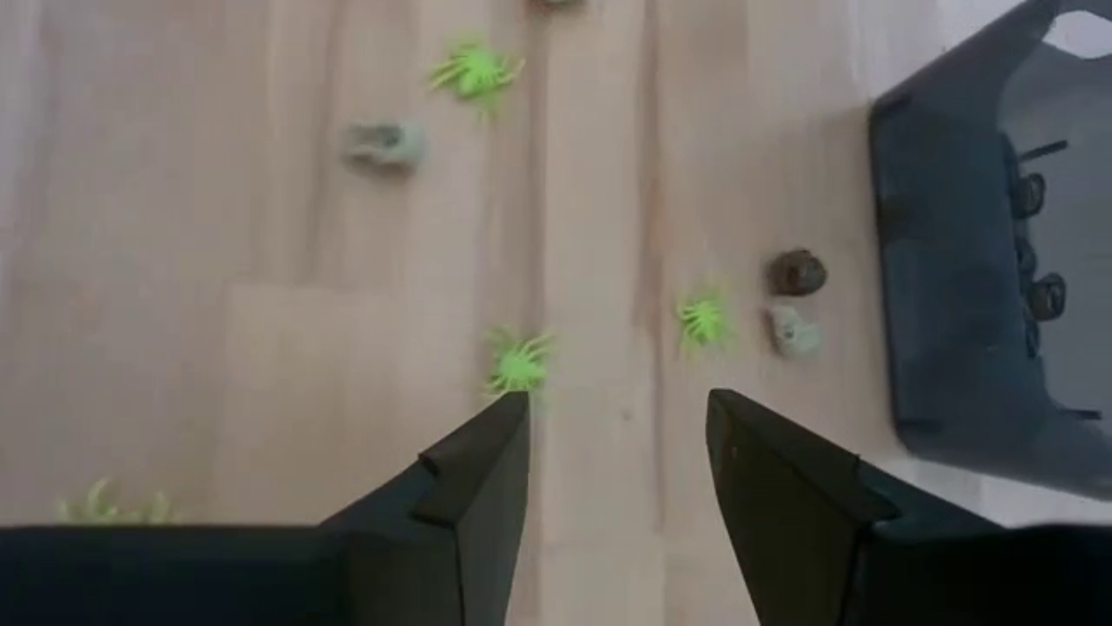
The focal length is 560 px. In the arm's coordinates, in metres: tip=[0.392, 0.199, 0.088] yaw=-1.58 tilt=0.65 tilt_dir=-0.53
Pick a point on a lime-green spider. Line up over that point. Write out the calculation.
Lime-green spider: pixel (518, 374)
Spot straight below the gripper: (507, 414)
Error right in the image ≈ 0.003 m
Error up in the image ≈ 0.013 m
Image right, in the arm's axes = (cos(yaw), sin(yaw)) = (cos(-1.58), sin(-1.58)) = (-0.009, -1.000)
Image up, in the arm's axes = (-sin(yaw), cos(yaw)) = (1.000, -0.009)
Move = error right × image right + error up × image up = 0.003 × (-0.009, -1.000) + 0.013 × (1.000, -0.009) = (0.013, -0.003) m
New position = tip + move = (0.392, 0.199) + (0.013, -0.003) = (0.405, 0.196) m
Length of the move = √(0.013² + (-0.003)²) = 0.013 m
Already lined up (within 0.02 m)? 0.013 < 0.02, so yes
